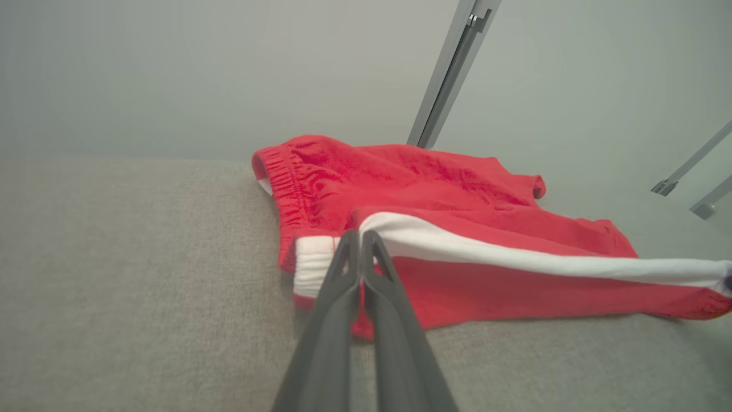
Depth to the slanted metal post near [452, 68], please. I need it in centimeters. 51.4
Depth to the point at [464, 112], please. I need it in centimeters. 58.7
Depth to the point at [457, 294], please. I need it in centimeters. 15.8
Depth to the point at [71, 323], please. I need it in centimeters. 11.4
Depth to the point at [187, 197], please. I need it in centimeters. 18.6
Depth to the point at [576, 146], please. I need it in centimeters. 73.6
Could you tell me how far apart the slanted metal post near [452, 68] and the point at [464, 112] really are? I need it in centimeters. 10.2
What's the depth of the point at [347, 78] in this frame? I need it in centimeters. 47.1
